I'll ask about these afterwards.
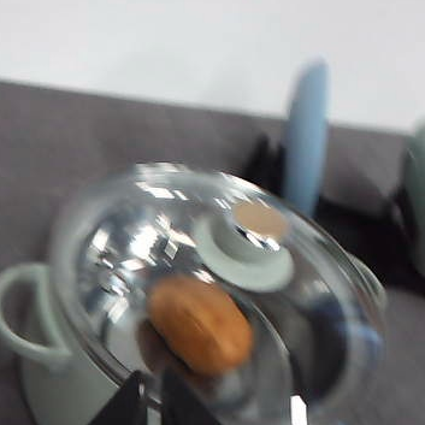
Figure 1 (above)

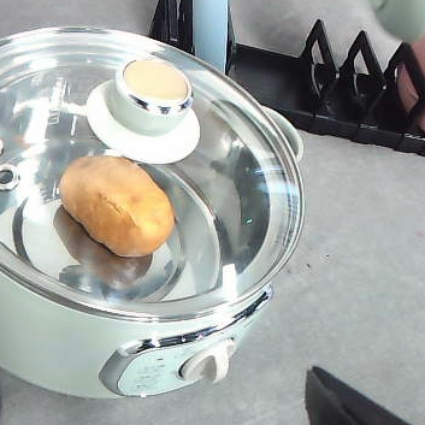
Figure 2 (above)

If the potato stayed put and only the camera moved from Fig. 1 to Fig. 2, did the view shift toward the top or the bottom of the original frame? the bottom
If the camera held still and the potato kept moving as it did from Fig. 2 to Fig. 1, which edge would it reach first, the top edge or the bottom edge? the bottom edge
